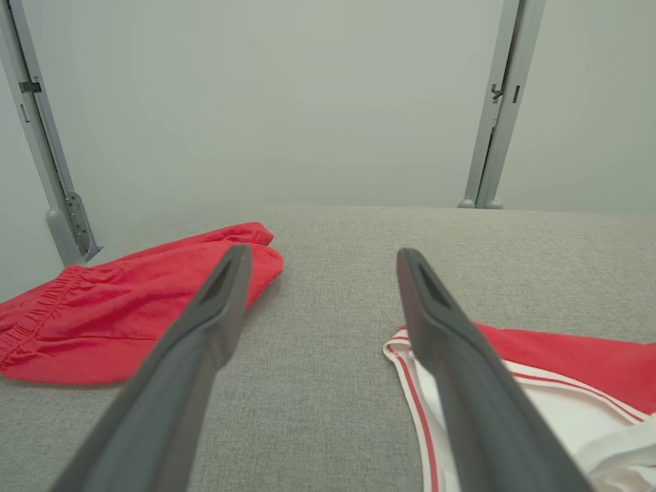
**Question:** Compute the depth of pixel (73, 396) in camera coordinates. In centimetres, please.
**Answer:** around 24.1 cm

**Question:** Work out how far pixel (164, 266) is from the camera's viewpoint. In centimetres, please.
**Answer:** around 31.5 cm

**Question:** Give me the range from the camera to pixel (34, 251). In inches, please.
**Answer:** around 27.8 in

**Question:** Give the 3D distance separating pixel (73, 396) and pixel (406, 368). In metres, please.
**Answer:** around 0.232 m

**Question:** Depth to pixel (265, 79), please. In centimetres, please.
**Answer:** around 75.6 cm

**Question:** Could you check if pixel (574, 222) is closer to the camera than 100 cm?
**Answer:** yes

